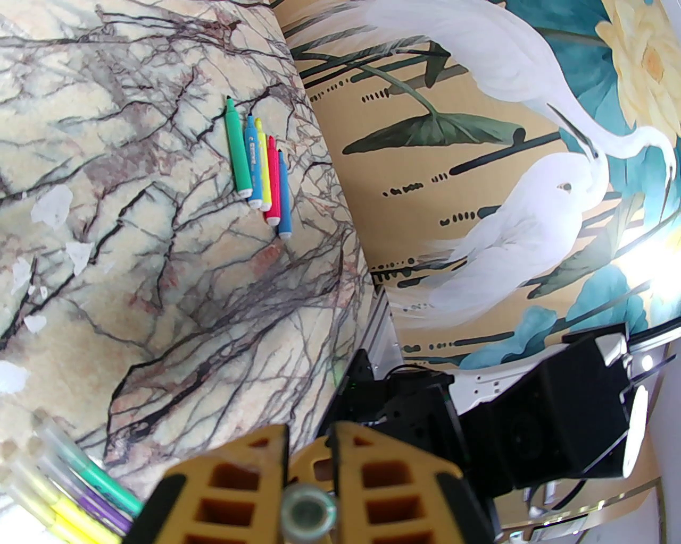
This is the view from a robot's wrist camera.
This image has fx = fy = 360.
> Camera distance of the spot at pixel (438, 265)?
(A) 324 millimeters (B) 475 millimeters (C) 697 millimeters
(C) 697 millimeters
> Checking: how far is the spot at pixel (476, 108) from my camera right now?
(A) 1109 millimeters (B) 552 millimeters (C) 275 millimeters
(B) 552 millimeters
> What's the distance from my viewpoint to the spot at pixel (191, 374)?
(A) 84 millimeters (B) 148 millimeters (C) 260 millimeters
(C) 260 millimeters
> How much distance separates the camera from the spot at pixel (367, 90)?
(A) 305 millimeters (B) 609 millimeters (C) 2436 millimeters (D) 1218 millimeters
(B) 609 millimeters
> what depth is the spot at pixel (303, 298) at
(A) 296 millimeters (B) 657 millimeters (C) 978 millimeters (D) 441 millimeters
(D) 441 millimeters
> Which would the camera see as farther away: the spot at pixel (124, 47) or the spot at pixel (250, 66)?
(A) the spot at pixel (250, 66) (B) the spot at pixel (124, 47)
(A) the spot at pixel (250, 66)
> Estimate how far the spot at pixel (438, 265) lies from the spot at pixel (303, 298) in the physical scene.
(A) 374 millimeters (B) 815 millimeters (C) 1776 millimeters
(A) 374 millimeters
